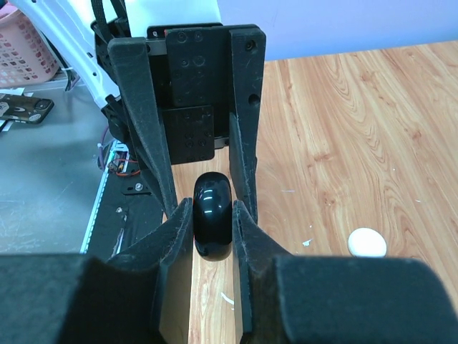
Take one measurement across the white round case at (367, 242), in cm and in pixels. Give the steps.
Real size ≈ 4.8 cm
Edge pixels: (348, 242), (385, 242)
Size in pixels = 385 - 348 = 37 px
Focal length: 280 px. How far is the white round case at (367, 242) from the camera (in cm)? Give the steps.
Depth = focal length · real size / size in pixels = 280 · 4.8 / 37 = 36.3 cm
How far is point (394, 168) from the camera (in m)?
0.474
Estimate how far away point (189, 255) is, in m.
0.107
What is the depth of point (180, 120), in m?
0.198
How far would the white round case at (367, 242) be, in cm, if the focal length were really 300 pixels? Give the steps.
Depth = focal length · real size / size in pixels = 300 · 4.8 / 37 = 38.9 cm
